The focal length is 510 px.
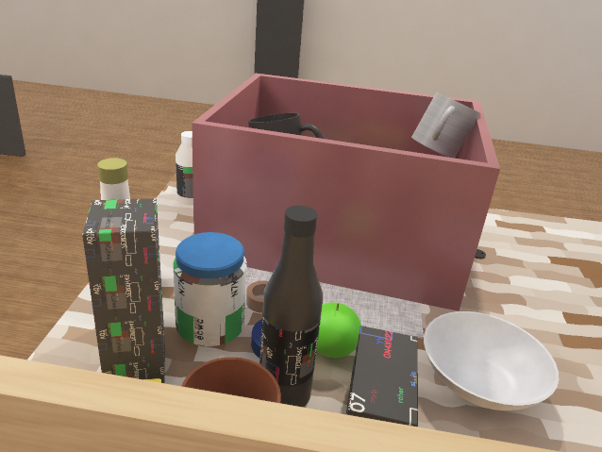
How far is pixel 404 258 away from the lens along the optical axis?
2.369 ft

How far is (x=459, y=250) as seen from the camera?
2.290 feet

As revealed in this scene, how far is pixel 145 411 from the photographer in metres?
0.217

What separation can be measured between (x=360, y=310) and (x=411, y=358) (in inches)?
7.13

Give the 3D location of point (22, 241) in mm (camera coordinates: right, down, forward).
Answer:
(-1179, 65, 2121)

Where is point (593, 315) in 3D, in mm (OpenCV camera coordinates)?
(415, 127, 764)

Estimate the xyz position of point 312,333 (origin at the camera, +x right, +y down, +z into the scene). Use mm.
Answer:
(12, 107, 521)

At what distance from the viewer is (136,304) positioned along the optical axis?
1.668 feet

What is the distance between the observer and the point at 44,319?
1.735m

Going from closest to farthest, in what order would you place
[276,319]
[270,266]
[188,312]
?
[276,319]
[188,312]
[270,266]

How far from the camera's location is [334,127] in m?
0.952

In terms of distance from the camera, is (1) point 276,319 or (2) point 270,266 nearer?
(1) point 276,319

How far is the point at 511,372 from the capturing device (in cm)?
64.2

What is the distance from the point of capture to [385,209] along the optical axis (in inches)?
27.24

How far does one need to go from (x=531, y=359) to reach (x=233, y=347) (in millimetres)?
358

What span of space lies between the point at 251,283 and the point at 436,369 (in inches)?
10.64

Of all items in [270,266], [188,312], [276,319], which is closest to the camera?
[276,319]

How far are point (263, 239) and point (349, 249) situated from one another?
12.6cm

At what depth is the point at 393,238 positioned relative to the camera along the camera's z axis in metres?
0.711

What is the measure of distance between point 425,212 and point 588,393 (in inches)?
11.04

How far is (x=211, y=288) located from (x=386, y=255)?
0.860 ft
